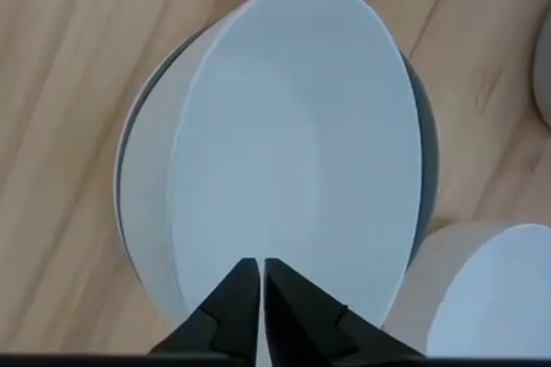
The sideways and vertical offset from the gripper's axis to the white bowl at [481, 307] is 0.216 m to the right and 0.148 m down.
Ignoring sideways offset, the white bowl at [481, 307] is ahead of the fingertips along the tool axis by 0.212 m.
